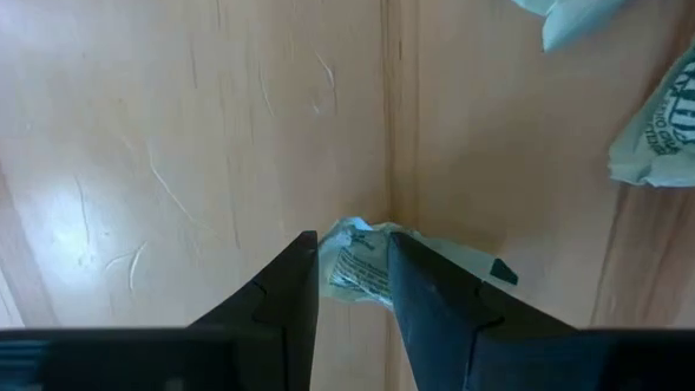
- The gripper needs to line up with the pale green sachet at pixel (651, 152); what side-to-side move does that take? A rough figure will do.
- Right 6cm.
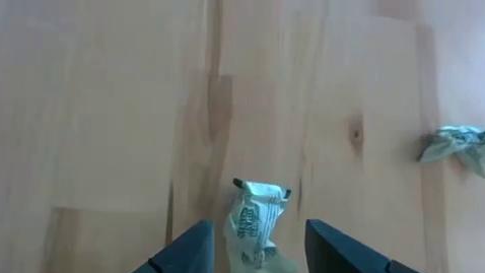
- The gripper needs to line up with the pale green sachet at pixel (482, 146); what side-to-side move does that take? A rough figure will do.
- Right 11cm.
